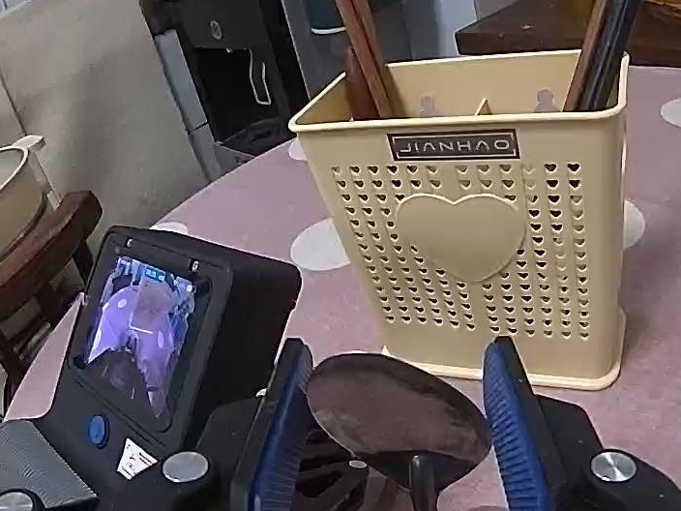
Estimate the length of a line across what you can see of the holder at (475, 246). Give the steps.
Real span ≈ 13.4 cm
Edges: (328, 216), (621, 220)
Span in the image = sqrt((621 - 328)^2 + (220 - 216)^2) = 293 px
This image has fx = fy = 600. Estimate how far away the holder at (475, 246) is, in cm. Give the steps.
Depth = focal length * real span / span in the image = 600 * 13.4 / 293 = 27.4 cm
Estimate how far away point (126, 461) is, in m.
0.148
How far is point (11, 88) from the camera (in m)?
0.873
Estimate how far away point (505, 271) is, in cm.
26.7
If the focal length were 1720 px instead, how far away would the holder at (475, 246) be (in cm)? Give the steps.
Depth = focal length * real span / span in the image = 1720 * 13.4 / 293 = 78.7 cm
